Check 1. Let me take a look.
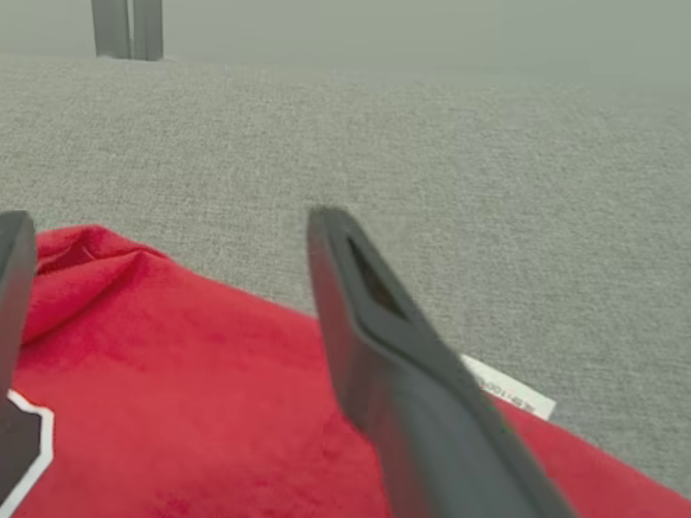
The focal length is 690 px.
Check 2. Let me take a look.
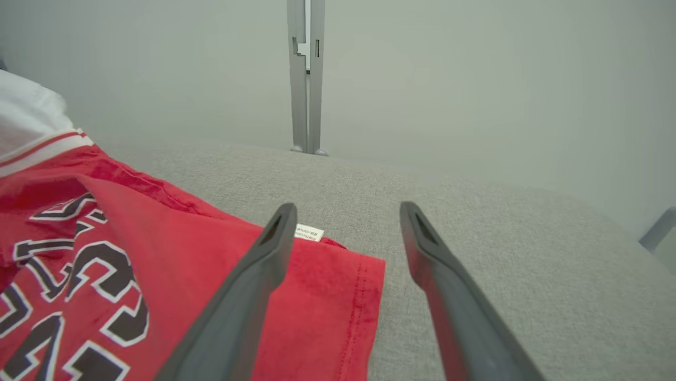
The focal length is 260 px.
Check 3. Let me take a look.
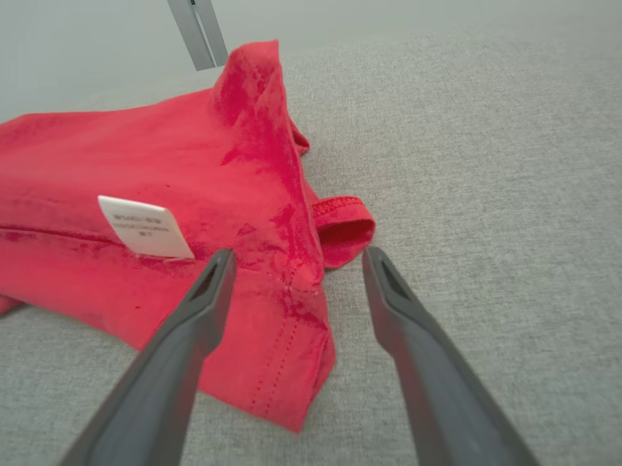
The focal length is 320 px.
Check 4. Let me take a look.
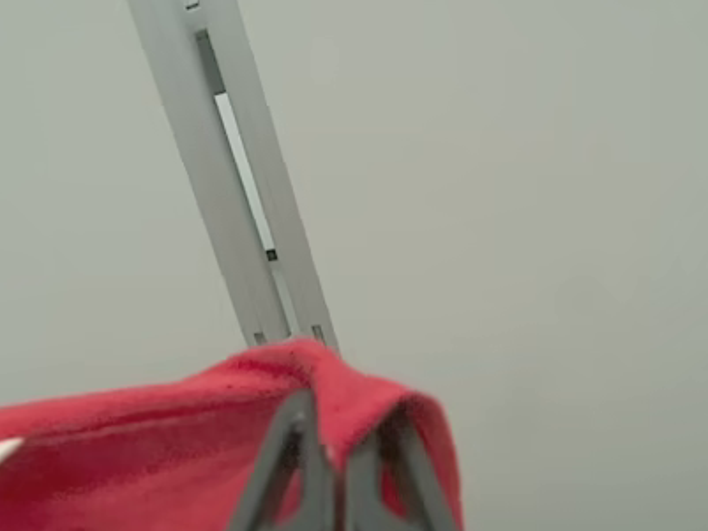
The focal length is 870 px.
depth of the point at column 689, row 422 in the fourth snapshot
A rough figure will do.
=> About 26 in.
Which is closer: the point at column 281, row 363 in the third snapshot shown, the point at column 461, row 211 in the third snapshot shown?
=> The point at column 281, row 363 in the third snapshot shown.
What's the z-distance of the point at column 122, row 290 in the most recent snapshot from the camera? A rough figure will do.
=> About 29 in.
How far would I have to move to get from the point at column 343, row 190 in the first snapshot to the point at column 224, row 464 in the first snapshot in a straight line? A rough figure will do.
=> About 6 in.
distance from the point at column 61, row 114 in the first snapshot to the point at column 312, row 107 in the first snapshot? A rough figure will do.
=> About 5 in.
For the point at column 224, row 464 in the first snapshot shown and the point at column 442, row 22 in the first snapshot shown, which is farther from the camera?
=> The point at column 442, row 22 in the first snapshot shown.
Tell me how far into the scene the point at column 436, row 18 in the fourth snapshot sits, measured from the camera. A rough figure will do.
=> About 24 in.
